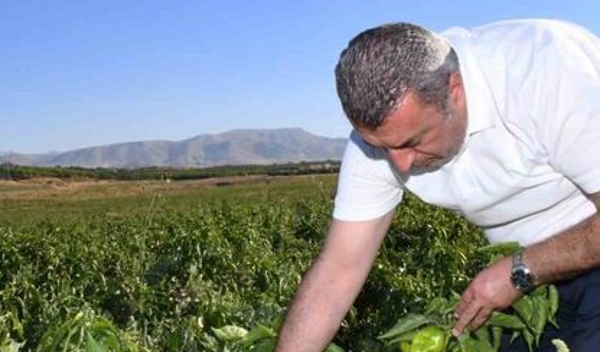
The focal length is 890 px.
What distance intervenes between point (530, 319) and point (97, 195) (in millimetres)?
68186

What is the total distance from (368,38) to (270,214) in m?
10.2

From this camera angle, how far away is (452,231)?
803cm

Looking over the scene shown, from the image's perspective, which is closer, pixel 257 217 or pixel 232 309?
pixel 232 309

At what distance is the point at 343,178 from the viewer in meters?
2.56

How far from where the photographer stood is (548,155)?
231 centimetres

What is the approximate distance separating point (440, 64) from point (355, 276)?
735mm

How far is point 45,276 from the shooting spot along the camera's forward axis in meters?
8.39

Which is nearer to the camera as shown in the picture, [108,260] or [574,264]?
[574,264]

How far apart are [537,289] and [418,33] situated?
69 cm

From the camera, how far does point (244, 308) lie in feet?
17.3

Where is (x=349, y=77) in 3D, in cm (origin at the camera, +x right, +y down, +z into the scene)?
(11, -23, 205)

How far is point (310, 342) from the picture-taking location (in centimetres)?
228

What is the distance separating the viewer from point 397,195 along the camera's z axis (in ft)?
8.57

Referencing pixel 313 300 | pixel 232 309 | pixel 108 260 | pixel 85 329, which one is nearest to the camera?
pixel 85 329

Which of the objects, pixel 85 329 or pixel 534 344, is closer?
pixel 85 329

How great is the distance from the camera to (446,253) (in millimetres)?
6393

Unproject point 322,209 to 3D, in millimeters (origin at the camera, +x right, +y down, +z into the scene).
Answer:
(296, 448, 11699)

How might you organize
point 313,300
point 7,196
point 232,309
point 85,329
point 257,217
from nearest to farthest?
point 85,329, point 313,300, point 232,309, point 257,217, point 7,196

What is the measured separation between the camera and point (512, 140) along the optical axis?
7.69 feet

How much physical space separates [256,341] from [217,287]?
5.05 metres

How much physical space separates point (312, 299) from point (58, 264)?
6.41 metres

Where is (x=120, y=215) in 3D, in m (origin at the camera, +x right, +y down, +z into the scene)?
(-7.16, 1.59, 35.48)
